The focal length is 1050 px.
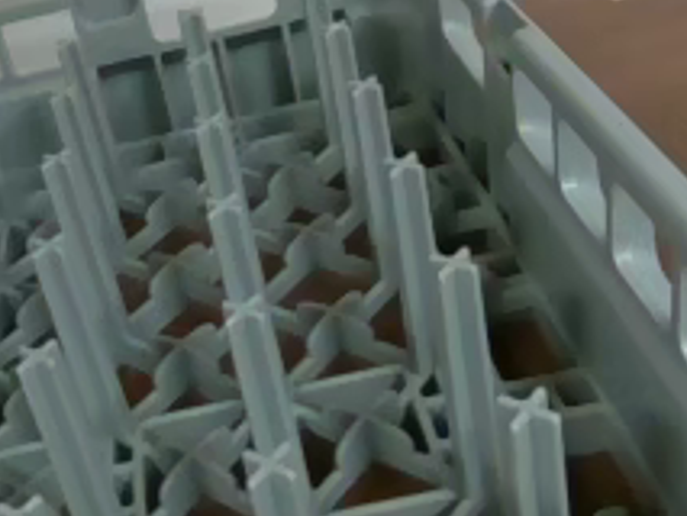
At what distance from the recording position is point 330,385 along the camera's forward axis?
0.347m

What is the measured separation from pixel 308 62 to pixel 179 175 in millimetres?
85

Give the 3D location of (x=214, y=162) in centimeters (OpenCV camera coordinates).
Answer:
(-5.1, -3.7, 40.6)

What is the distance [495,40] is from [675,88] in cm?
16.7

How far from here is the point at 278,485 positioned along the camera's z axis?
0.220 m

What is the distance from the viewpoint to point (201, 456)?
1.065 feet

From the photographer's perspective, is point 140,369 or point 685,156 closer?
point 140,369

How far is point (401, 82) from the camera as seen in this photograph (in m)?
0.506

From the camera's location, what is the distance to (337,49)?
1.399 ft

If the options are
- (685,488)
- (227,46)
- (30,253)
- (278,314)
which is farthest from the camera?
(227,46)

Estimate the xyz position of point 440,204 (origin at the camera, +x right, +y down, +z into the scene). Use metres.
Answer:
(0.037, -0.022, 0.428)

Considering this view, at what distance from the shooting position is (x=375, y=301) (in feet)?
1.261

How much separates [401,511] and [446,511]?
0.013 m

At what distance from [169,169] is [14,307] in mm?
104

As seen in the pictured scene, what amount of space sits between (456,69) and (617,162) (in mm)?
167

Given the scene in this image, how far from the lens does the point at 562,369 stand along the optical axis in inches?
13.91

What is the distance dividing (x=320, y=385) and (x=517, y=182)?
0.335ft

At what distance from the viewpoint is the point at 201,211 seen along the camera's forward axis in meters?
0.456

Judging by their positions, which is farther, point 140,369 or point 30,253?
point 30,253

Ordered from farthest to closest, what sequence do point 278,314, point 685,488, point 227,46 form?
point 227,46 > point 278,314 > point 685,488

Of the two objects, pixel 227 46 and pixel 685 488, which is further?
pixel 227 46

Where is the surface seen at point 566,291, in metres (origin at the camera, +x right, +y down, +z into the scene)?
(0.068, 0.010, 0.345)

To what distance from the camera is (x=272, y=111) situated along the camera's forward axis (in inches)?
19.93
